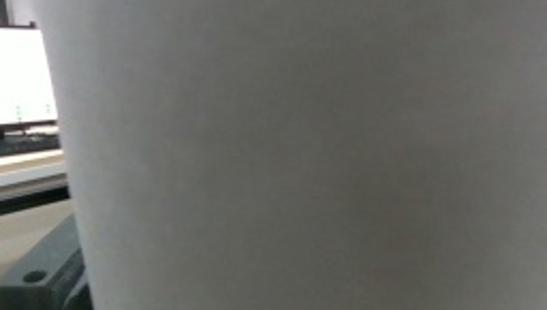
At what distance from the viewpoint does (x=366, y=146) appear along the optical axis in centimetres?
3.9

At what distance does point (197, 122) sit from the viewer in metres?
0.04

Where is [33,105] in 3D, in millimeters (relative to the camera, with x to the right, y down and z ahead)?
(-881, -178, 1733)

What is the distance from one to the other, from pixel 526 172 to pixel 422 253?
12 millimetres

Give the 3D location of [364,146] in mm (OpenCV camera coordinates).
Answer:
(8, -1, 39)

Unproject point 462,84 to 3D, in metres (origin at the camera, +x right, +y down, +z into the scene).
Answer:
(0.015, -0.006, 0.037)

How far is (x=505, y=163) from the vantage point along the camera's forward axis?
0.129 feet

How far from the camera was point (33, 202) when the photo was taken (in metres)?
1.14

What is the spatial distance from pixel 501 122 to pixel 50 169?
162.7 cm

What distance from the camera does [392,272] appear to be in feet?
0.14

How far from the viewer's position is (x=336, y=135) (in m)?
0.04

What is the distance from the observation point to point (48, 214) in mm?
1558

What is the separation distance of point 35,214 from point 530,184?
170.1 cm

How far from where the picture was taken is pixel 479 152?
3.9cm

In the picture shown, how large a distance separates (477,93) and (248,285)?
1.08 inches

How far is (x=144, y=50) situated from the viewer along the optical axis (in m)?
0.04

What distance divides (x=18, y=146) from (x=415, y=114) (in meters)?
1.80
